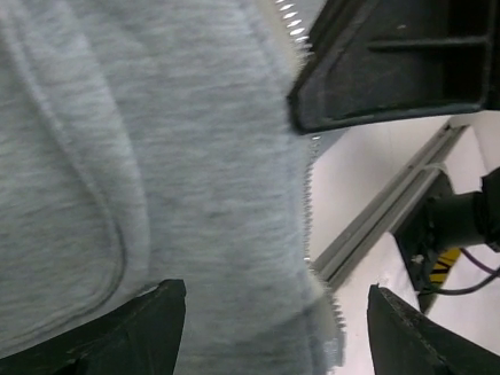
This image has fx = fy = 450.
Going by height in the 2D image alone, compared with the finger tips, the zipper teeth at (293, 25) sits higher.
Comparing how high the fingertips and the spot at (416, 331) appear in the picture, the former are higher.
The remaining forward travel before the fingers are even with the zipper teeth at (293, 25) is 5 centimetres.
